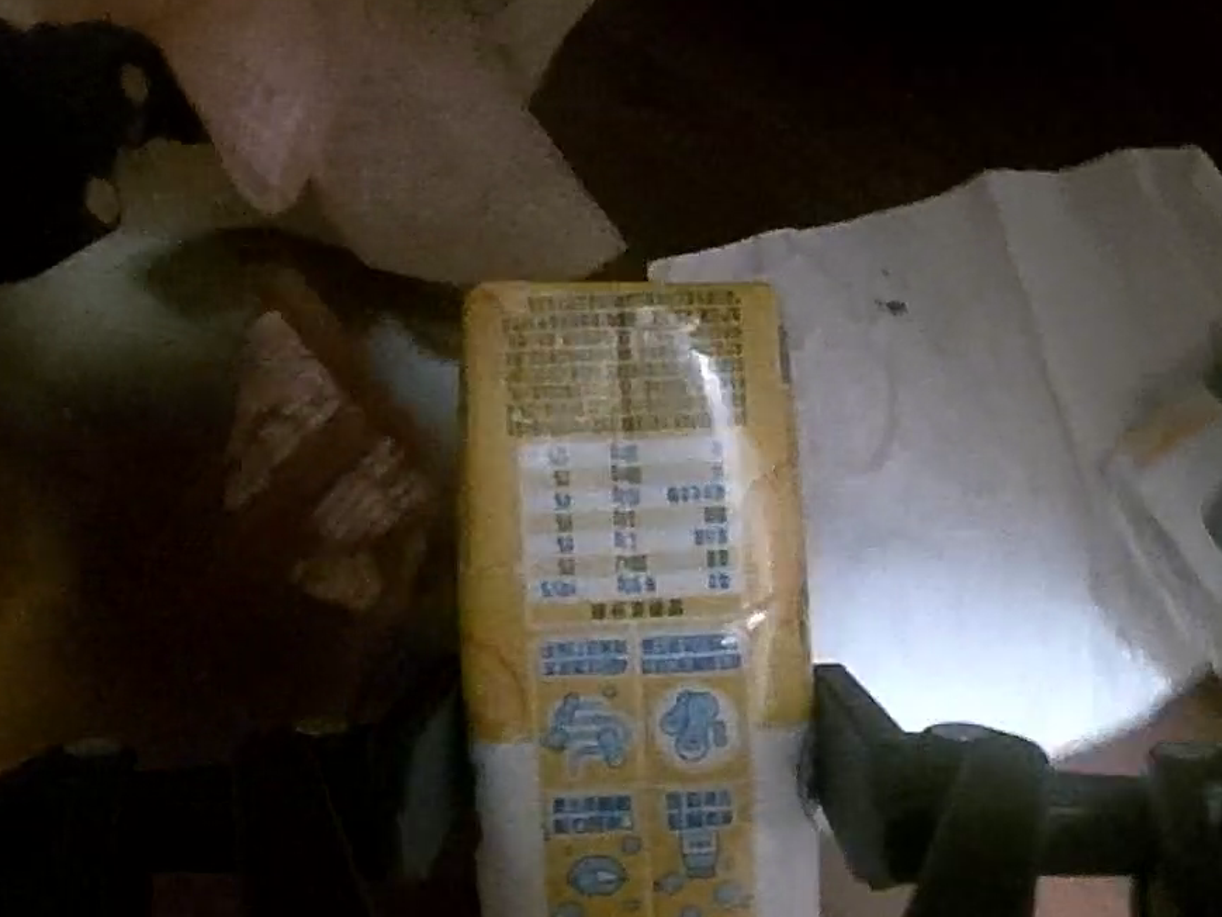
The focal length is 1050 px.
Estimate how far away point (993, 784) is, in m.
0.085
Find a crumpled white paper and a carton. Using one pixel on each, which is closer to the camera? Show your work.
Crumpled white paper: pixel (1018, 439), depth ≈ 22.1 cm
Carton: pixel (639, 608), depth ≈ 12.0 cm
Depths: 12.0 < 22.1
Answer: carton
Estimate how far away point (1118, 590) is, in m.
0.213
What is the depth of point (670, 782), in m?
0.117
